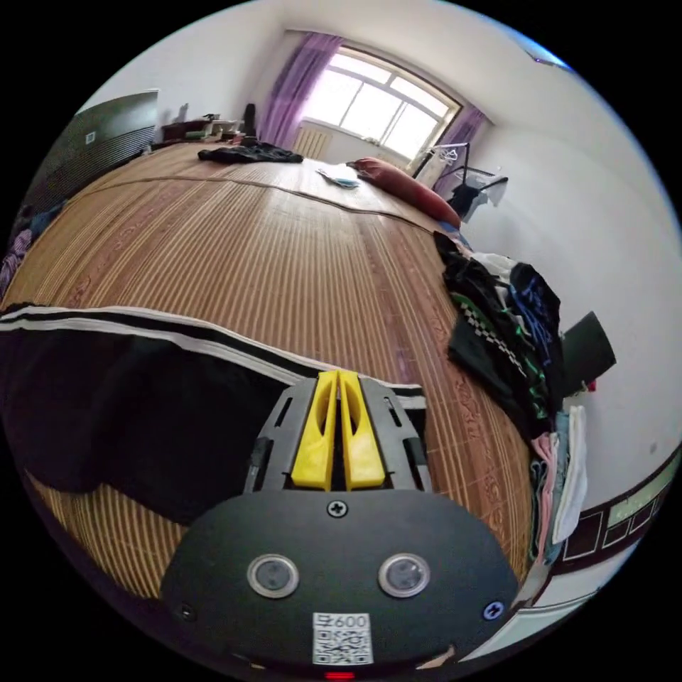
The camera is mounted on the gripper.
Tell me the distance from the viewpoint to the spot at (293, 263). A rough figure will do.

About 34 centimetres from the camera.

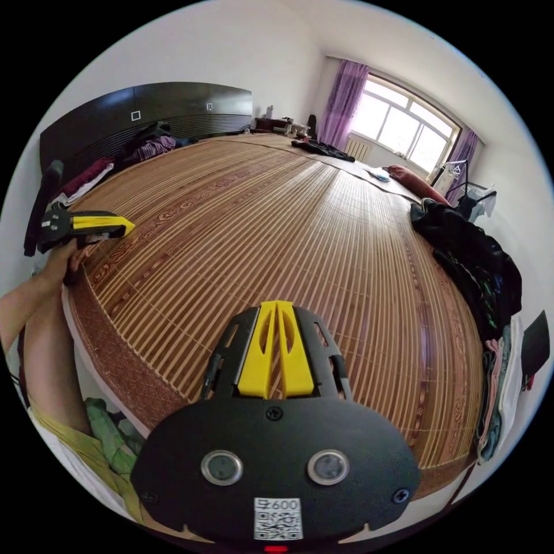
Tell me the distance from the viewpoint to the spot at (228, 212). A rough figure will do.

About 33 centimetres from the camera.

